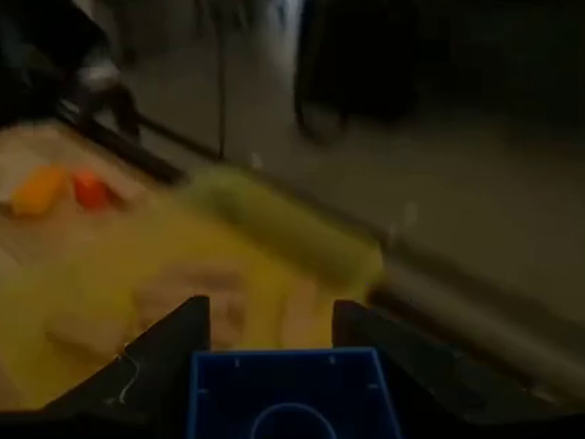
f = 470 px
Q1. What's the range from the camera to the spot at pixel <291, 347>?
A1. I'd say 35.3 cm.

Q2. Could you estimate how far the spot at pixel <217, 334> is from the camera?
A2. It's roughly 34.1 cm from the lens.

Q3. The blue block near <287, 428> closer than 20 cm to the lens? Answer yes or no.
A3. Yes

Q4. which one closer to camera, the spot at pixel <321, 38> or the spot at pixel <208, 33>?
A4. That's the spot at pixel <321, 38>.

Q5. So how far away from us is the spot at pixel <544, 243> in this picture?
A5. That's 194.8 cm.

